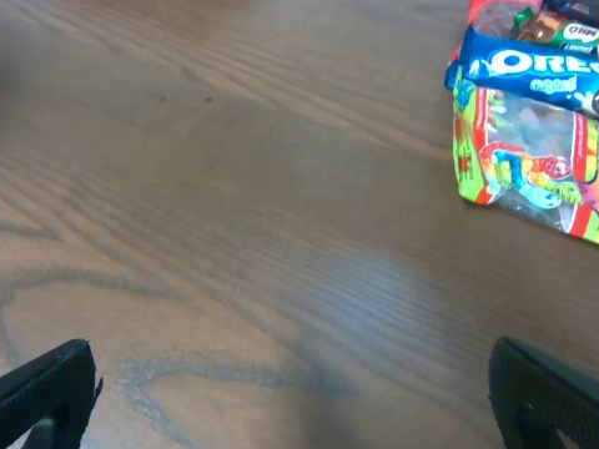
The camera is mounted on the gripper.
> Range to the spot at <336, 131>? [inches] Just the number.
12.5
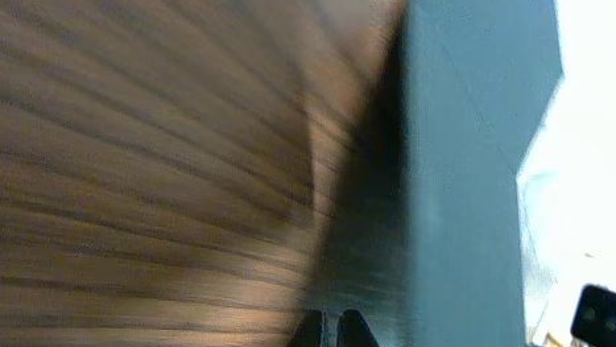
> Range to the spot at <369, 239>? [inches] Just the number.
6.2
